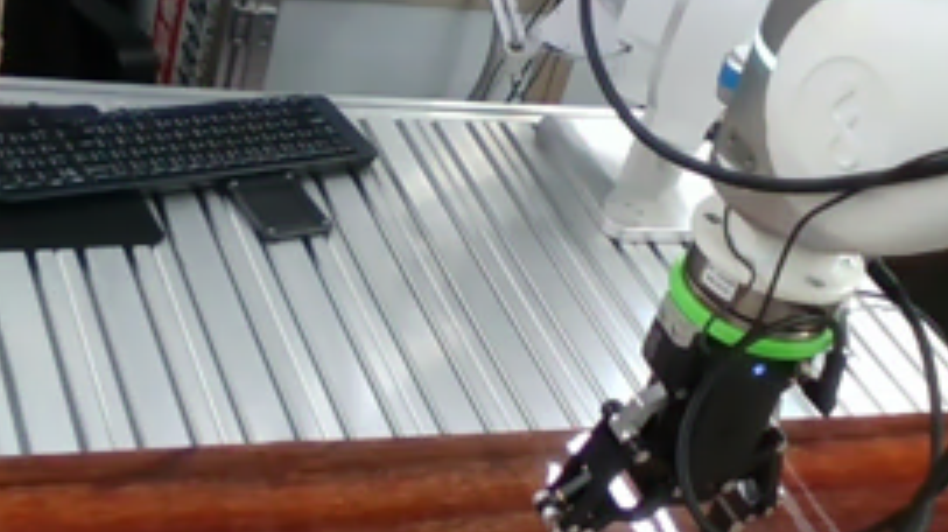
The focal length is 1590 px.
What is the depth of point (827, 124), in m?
0.559
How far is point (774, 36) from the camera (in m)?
0.717
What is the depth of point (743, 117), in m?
0.740
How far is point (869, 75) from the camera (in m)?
0.541
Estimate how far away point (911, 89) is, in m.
0.530
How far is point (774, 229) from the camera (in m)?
0.742
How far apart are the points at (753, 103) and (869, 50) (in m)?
0.192
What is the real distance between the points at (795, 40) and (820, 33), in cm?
1.3
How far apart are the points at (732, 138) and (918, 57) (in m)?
0.223
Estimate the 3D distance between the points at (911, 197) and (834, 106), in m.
0.043
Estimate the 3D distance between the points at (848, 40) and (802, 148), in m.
0.043
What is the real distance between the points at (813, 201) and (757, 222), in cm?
17.3
